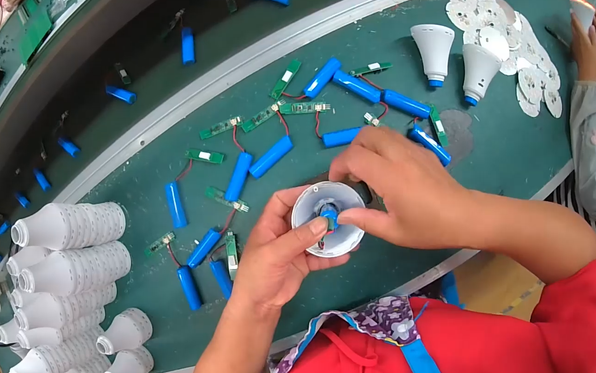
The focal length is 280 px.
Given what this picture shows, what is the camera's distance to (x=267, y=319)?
0.244 metres

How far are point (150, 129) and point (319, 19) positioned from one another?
1.019ft

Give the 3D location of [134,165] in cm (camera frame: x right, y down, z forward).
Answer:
(-25.6, -3.7, 39.5)

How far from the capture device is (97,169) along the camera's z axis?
40.1 cm

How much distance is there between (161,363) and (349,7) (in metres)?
0.671

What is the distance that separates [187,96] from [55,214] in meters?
0.254

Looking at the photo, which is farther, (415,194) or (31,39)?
(31,39)

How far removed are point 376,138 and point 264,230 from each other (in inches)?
5.01

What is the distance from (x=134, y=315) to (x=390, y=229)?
0.413m

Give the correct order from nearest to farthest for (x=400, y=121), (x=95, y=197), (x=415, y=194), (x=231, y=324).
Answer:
(x=415, y=194), (x=231, y=324), (x=400, y=121), (x=95, y=197)

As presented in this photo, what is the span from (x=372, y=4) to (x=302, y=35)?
12.8cm

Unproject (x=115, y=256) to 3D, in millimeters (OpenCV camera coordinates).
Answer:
(-280, 107, 364)

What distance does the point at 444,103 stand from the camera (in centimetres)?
36.2

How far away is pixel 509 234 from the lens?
18.2 centimetres

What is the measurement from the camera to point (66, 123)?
0.410 metres

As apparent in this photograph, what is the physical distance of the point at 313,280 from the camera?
37.4 cm

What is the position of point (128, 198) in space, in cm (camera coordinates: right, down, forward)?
(-26.9, 1.6, 39.5)

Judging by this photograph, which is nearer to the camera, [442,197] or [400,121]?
[442,197]

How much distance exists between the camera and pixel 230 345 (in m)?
0.237

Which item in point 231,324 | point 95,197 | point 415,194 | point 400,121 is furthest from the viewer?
point 95,197

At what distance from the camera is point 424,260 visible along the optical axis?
364mm

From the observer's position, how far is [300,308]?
0.378m

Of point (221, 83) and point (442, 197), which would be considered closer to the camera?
point (442, 197)
